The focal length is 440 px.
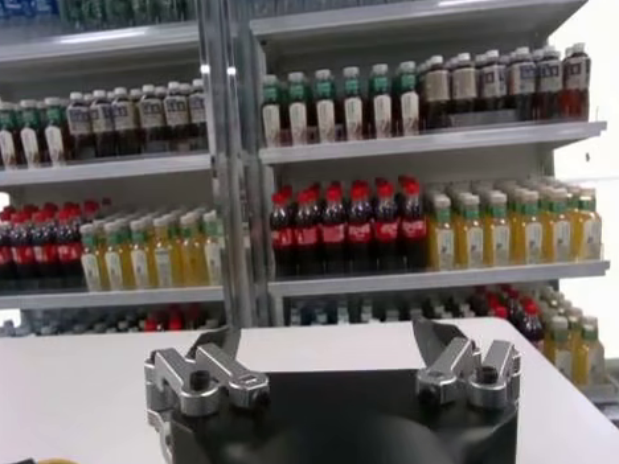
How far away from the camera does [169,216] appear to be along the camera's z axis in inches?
50.33

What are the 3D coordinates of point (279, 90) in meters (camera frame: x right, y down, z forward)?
(-0.080, -0.382, 1.191)

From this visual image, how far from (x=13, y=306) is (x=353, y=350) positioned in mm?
1167

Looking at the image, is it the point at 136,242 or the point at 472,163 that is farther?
the point at 472,163

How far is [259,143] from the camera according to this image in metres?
1.184

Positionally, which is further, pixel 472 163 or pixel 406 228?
pixel 472 163

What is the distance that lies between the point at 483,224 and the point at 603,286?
62.6 centimetres

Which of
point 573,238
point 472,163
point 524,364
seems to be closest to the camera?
point 524,364

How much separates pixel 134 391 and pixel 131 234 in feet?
2.714

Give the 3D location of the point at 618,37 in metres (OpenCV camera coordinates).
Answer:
(0.992, -0.623, 1.384)

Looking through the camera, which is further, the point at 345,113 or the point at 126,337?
the point at 345,113

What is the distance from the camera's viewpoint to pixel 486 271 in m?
1.114

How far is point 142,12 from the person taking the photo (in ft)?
4.039

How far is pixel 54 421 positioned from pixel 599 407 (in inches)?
48.41

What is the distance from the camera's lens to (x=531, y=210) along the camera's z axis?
1.108 meters

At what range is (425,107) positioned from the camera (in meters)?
1.162

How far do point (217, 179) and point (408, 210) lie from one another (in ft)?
1.623

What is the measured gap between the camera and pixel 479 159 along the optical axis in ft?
4.678

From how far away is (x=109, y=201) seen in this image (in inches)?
59.15

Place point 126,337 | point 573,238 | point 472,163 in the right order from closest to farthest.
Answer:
point 126,337 → point 573,238 → point 472,163

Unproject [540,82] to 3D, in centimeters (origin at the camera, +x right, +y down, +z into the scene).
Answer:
(58.8, -38.0, 110.2)

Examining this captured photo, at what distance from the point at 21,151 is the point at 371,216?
1030 millimetres

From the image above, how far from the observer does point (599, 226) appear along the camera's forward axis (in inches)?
42.77
